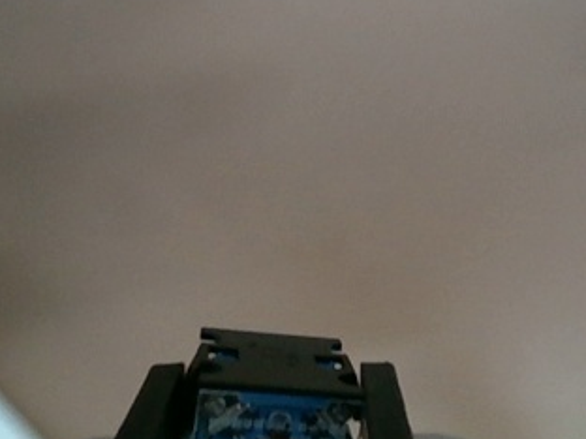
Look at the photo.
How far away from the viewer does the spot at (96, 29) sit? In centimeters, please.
38.8
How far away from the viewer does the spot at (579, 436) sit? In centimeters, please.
61.1
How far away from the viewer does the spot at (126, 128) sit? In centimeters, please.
42.1
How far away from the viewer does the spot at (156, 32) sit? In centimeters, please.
39.4
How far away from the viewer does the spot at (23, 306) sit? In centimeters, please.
47.5
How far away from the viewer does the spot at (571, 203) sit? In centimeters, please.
48.7
